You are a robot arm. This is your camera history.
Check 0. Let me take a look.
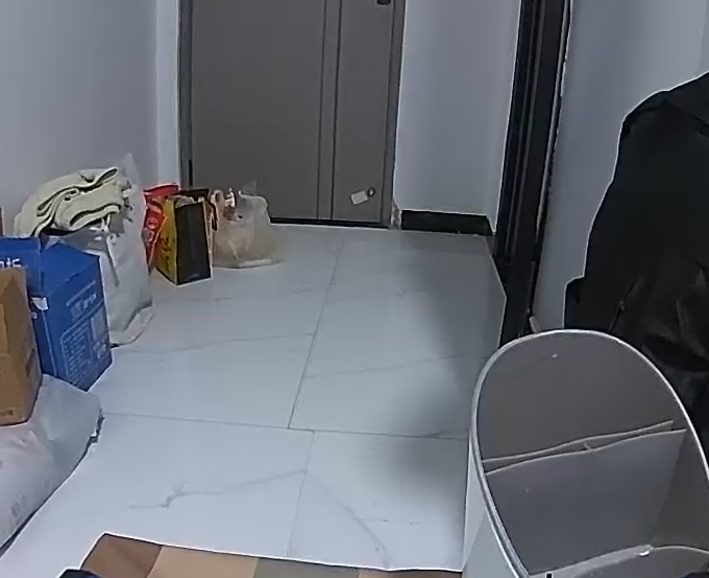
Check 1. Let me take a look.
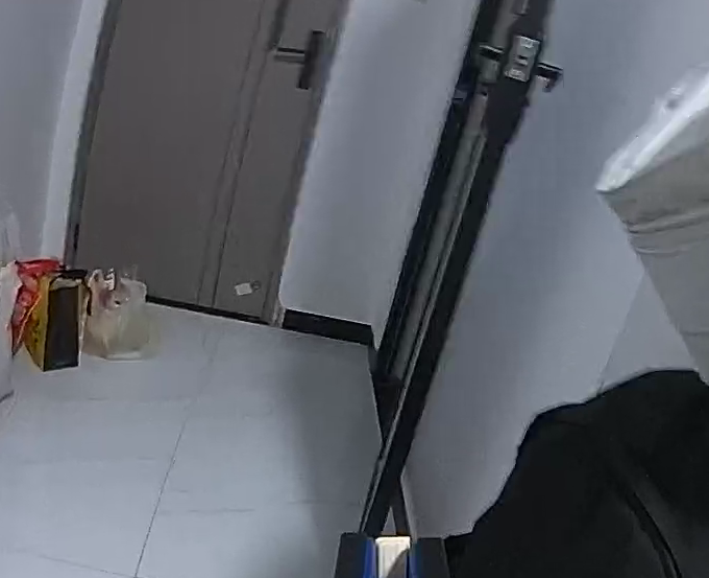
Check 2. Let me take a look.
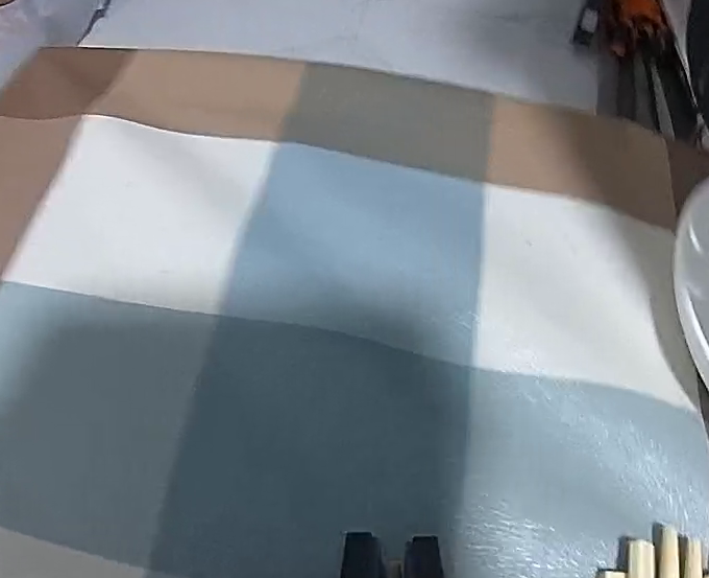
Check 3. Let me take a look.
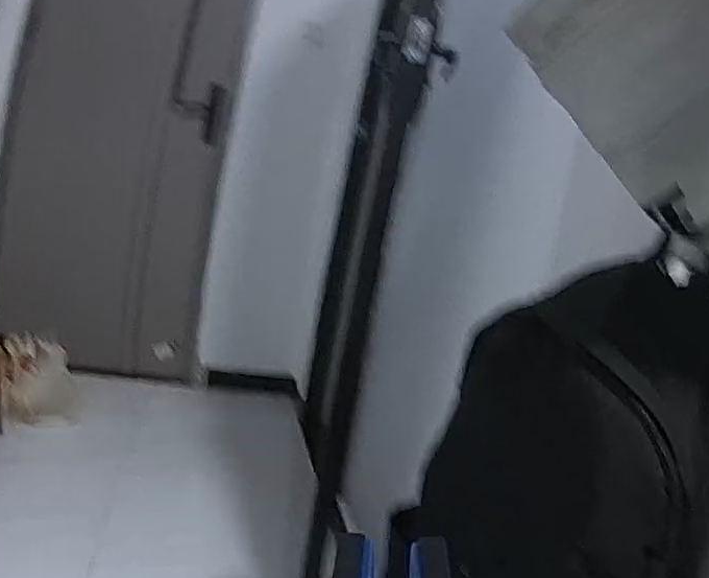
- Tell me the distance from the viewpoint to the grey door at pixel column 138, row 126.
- 2.16 metres
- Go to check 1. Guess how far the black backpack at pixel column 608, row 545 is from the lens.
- 0.36 metres
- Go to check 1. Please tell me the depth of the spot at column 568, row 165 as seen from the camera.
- 0.92 metres
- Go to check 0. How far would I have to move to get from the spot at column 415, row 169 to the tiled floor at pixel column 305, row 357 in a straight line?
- 1.21 metres
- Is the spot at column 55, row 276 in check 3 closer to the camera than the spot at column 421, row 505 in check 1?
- no
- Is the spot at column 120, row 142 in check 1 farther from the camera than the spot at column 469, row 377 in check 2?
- yes
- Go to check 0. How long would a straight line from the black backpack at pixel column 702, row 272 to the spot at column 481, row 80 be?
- 2.06 metres
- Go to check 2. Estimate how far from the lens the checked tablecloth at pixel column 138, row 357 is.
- 0.15 metres
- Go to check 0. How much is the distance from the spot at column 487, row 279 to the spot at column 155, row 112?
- 1.41 metres
